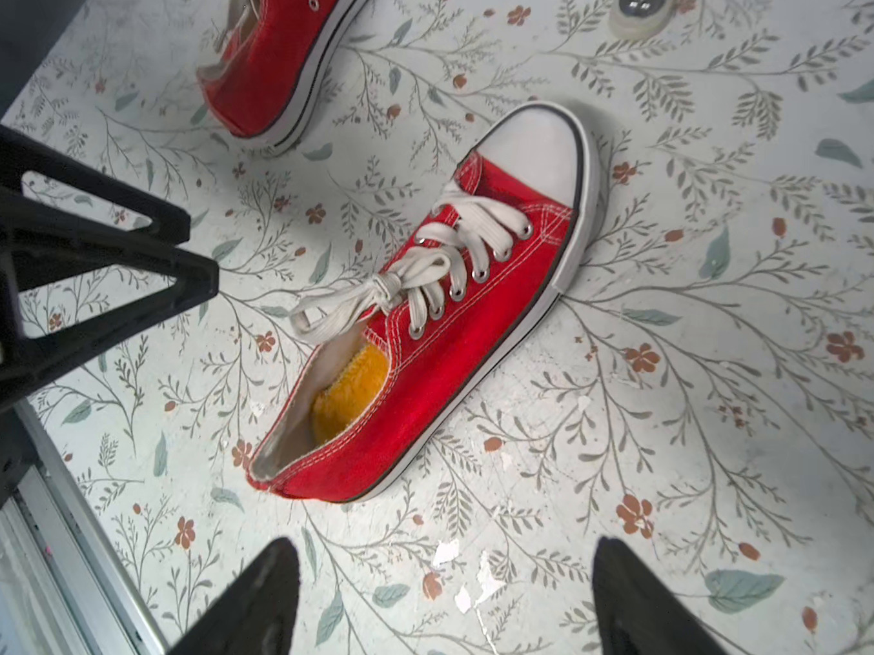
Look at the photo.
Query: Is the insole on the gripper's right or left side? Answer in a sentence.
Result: Aligning the TCP with the insole requires a shift to the left.
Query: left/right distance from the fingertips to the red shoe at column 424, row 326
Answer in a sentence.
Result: To be in line with the red shoe at column 424, row 326, the fingertips should slide 1.4 centimeters to the left.
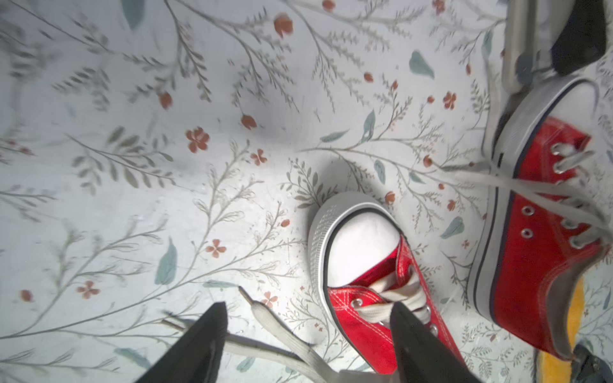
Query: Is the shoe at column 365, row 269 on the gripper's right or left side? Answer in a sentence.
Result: Aligning the TCP with the shoe at column 365, row 269 requires a shift to the right.
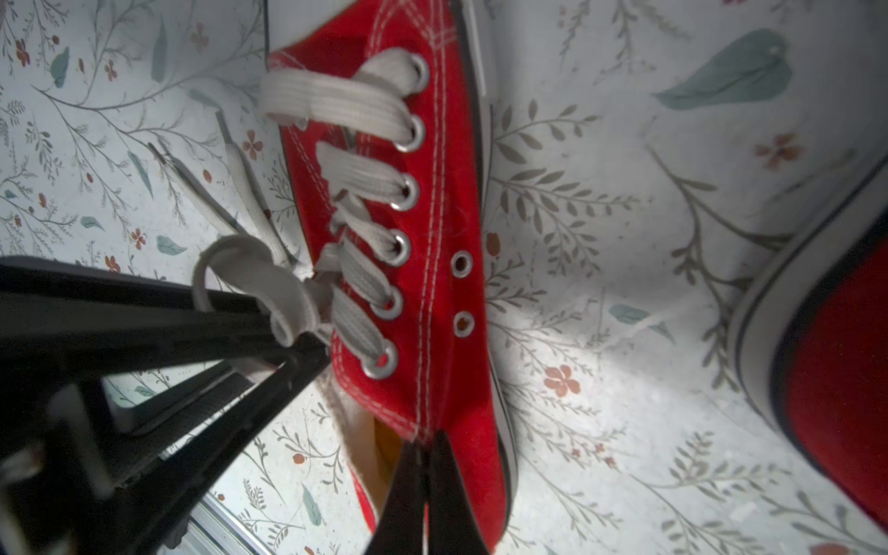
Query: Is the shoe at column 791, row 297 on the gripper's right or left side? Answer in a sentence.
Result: Aligning the TCP with the shoe at column 791, row 297 requires a shift to the right.
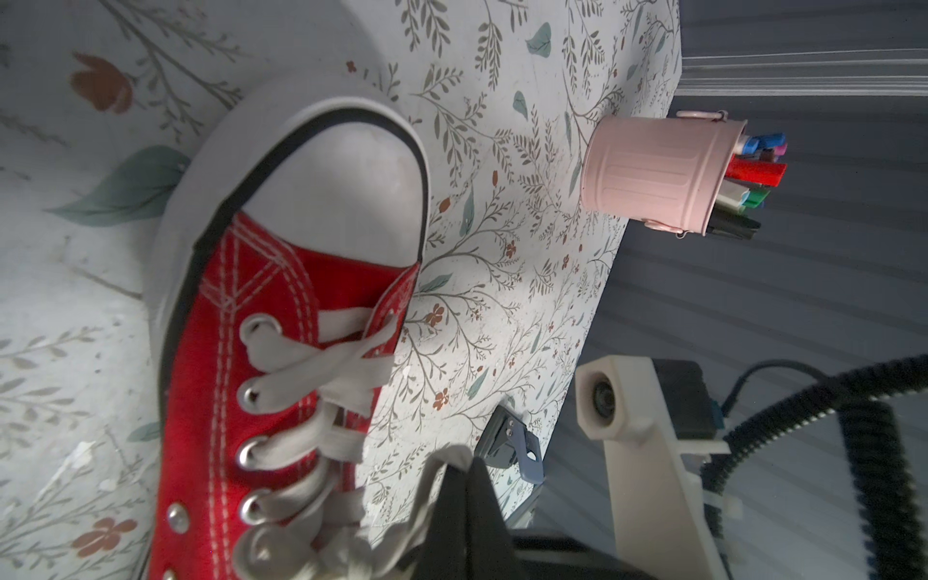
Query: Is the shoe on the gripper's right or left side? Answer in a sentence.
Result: Aligning the TCP with the shoe requires a shift to the left.
